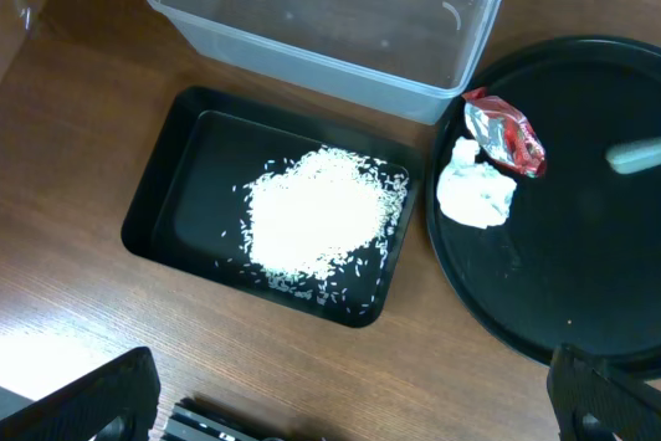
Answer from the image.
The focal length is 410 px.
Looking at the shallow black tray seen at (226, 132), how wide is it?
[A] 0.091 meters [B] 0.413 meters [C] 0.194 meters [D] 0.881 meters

[C] 0.194 meters

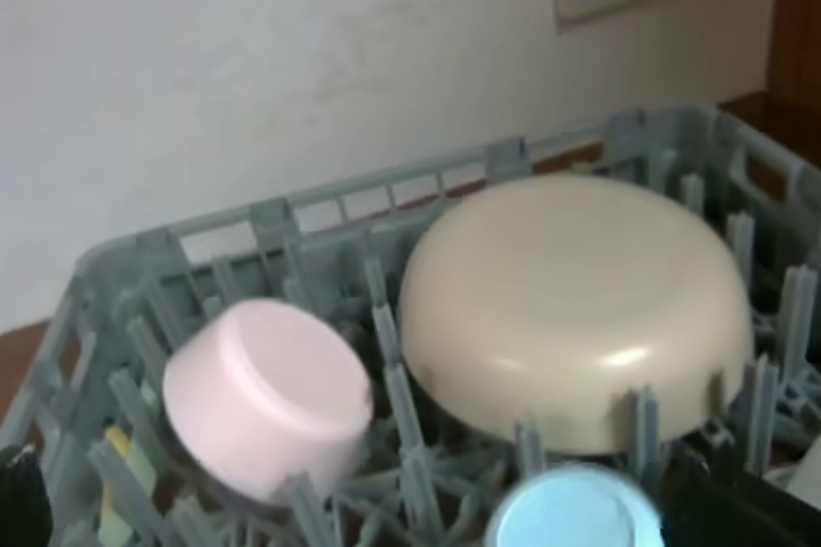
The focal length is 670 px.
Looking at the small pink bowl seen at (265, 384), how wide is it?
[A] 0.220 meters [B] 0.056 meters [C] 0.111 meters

[C] 0.111 meters

